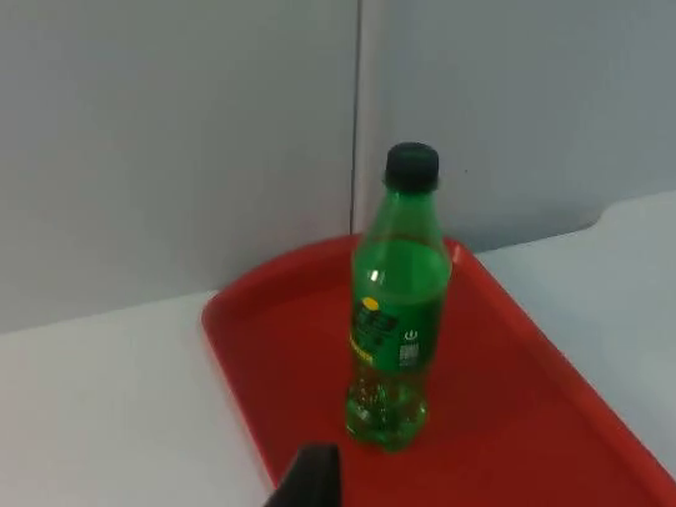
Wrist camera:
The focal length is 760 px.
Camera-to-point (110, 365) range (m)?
0.618 m.
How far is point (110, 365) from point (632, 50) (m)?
0.515 m.
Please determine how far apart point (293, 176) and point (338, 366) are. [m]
0.160 m.
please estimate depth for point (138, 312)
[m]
0.663 m.
